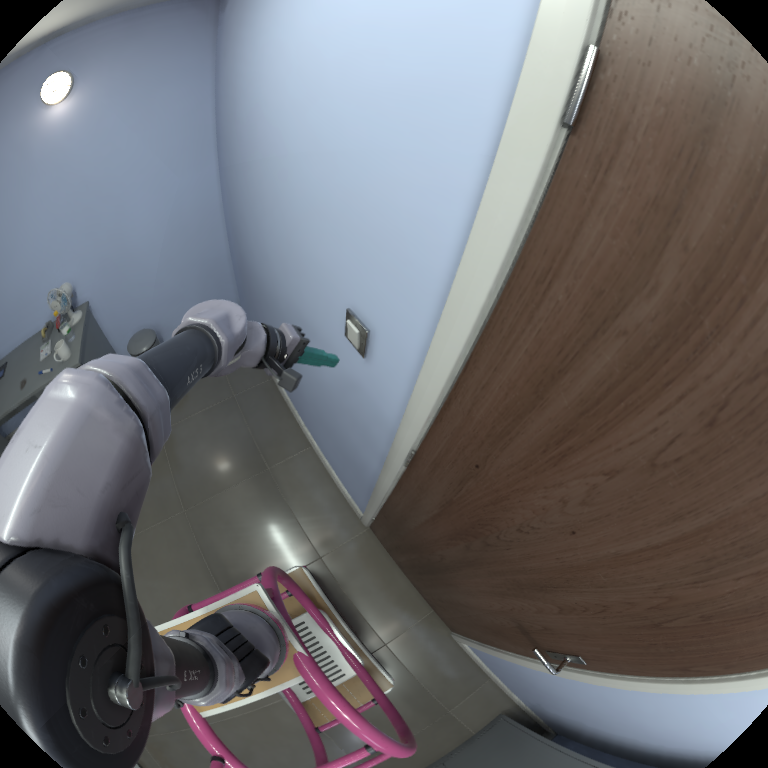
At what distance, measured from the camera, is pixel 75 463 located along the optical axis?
0.253ft

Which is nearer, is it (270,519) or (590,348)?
(590,348)

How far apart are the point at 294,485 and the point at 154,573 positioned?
3.474ft

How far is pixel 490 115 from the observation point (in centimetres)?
21.1

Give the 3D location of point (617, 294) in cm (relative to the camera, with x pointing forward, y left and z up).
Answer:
(20.8, -21.2, 8.1)

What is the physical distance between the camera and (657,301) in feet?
0.579

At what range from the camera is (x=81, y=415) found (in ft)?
0.292

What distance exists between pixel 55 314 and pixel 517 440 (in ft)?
6.883

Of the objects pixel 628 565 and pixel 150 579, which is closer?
pixel 628 565

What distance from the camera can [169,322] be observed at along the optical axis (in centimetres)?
187.8

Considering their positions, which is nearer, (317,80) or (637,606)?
(637,606)

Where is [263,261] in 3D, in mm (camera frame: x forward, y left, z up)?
(1125, 505, 514)

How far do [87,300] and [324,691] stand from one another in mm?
2379

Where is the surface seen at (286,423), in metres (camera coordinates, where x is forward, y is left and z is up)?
(1.854, 0.624, -0.253)

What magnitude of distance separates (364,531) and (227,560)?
794 mm

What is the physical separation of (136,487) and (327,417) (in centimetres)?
111.0

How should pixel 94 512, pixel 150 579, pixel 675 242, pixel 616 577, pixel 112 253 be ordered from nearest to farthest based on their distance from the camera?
pixel 94 512
pixel 675 242
pixel 616 577
pixel 150 579
pixel 112 253

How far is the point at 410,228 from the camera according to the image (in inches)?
15.49

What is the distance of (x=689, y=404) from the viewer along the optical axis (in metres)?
0.175

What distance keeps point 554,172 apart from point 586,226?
6.2cm

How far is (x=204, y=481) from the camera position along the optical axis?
152.7cm

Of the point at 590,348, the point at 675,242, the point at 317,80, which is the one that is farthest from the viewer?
the point at 317,80

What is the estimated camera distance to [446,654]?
1.139 m
